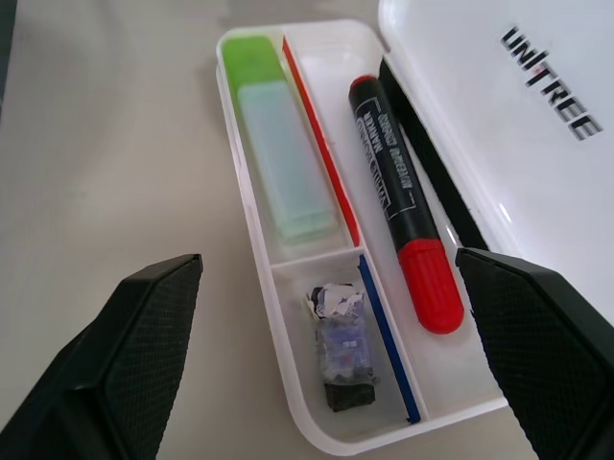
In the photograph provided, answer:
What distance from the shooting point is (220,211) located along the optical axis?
6.28 inches

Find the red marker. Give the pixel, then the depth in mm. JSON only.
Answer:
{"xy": [402, 207], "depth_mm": 147}

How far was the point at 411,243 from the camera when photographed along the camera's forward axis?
140mm

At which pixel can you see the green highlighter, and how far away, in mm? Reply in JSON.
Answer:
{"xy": [274, 154], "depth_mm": 159}

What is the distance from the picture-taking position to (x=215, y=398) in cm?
12.3

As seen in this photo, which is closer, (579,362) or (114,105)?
(579,362)

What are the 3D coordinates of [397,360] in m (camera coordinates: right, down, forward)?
(0.032, 0.044, 0.125)

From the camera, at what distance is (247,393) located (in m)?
0.125

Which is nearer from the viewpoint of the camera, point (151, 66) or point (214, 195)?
point (214, 195)

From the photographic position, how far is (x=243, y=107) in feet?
0.564

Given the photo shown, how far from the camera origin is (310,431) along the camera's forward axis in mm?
113

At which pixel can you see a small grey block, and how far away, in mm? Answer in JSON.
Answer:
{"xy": [342, 351], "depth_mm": 120}

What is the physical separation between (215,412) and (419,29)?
0.182m

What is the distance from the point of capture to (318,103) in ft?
0.627

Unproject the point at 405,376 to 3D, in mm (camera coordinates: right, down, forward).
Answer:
(34, 48, 122)

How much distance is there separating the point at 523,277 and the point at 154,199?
138 mm

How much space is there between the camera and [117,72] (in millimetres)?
196

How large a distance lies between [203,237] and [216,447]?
0.075 meters

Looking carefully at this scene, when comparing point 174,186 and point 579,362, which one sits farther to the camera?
point 174,186

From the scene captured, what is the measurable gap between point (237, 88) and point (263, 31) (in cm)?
4.2
